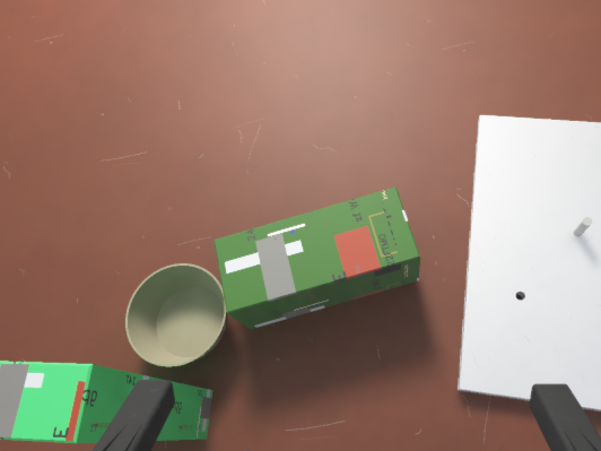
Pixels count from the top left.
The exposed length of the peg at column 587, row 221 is 2 cm.
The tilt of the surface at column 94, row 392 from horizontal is 90 deg.
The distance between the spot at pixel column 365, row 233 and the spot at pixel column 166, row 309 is 14 cm.
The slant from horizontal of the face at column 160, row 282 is 73 deg.
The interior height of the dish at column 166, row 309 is 2 cm.
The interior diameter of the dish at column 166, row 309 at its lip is 6 cm.
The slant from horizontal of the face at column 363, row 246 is 0 deg.
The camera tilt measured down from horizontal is 65 deg.
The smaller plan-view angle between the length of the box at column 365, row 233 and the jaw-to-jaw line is 15 deg.
